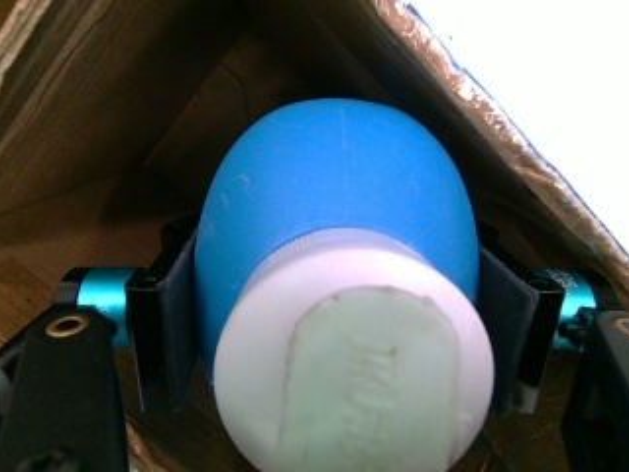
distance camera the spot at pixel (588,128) 23.5 cm
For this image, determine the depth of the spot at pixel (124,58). 11.1 cm
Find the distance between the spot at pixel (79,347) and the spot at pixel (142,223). 12.0 cm
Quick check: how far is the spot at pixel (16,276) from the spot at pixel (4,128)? 3.7 cm
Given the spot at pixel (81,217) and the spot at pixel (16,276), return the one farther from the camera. the spot at pixel (81,217)
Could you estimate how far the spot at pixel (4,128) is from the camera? 8.0 cm
